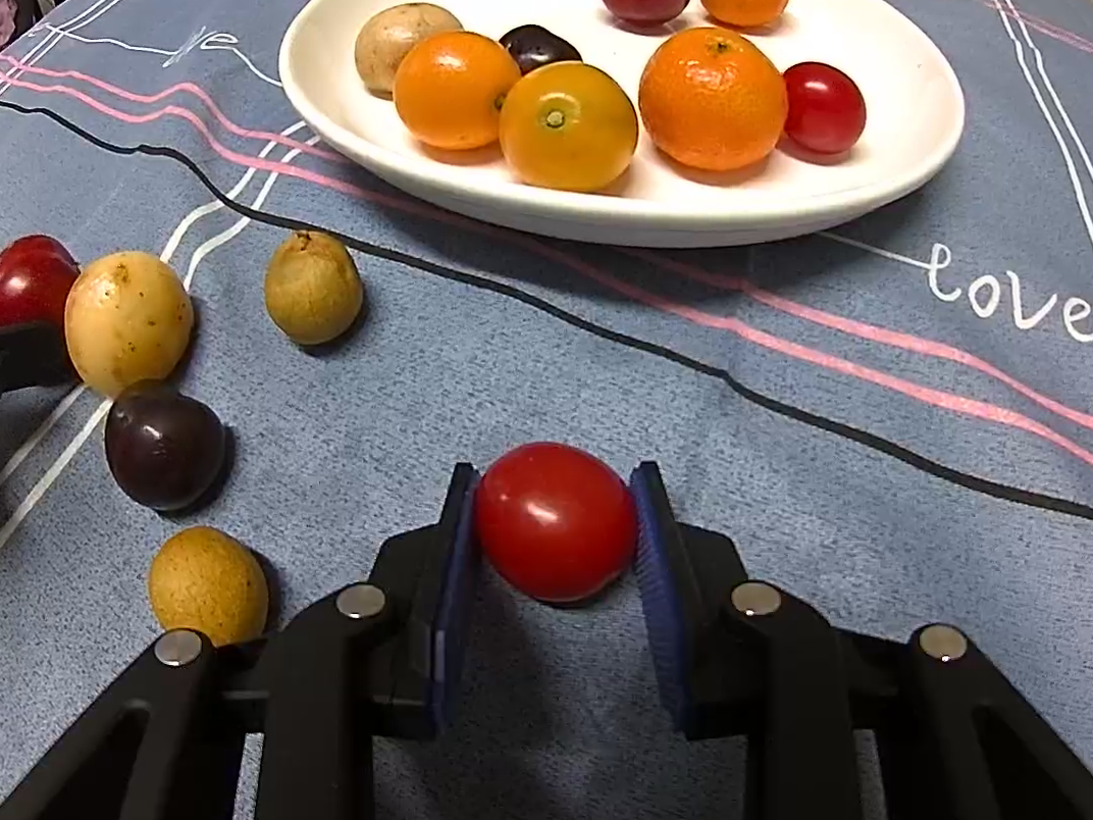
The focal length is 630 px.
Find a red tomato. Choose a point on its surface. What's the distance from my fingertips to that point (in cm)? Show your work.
Where the fingertips would meet: at (566, 496), depth ≈ 12.9 cm
Red tomato: at (555, 520), depth ≈ 10.1 cm
Forward = object depth − fingertip depth = 10.1 − 12.9 = -2.8 cm
Right of the fingertips ≈ -0.2 cm
Down from the fingertips ≈ -0.4 cm
Distance = √(forward² + right² + down²) = √((-2.8)² + (-0.2)² + (-0.4)²) = 2.8 cm
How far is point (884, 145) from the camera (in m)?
0.19
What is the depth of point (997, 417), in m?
0.13
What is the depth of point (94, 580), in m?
0.11
